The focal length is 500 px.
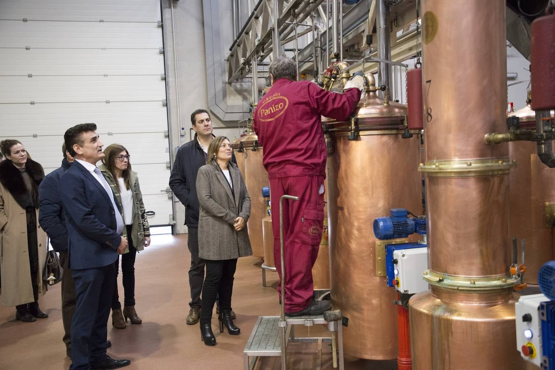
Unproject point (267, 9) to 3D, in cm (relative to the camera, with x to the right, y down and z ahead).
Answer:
(-13, -219, 618)

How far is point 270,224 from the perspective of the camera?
5180mm

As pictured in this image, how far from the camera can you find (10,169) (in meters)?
4.29

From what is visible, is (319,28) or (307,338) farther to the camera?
(319,28)

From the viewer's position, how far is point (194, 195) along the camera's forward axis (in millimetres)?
4129

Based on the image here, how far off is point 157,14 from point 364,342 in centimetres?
852

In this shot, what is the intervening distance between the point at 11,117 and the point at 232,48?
13.9ft

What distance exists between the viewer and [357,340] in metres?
2.84

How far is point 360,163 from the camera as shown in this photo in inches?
107

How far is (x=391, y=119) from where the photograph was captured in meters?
2.69

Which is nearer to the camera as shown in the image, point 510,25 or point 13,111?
point 510,25

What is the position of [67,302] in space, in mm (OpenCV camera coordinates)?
(-1455, 816, 3434)

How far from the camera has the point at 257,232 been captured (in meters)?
6.16

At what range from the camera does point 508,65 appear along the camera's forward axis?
774 centimetres

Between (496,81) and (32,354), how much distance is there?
3673 mm

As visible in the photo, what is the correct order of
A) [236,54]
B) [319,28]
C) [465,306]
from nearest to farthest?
[465,306] < [319,28] < [236,54]

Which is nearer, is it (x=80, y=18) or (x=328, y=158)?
(x=328, y=158)

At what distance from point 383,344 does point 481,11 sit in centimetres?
185

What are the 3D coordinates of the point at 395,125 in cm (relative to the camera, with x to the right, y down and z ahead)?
(65, -33, 271)

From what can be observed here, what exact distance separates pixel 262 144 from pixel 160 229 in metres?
7.37

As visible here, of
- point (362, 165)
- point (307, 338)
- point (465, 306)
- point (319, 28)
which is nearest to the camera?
point (465, 306)

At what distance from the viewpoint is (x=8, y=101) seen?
355 inches

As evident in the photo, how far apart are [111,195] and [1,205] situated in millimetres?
1774
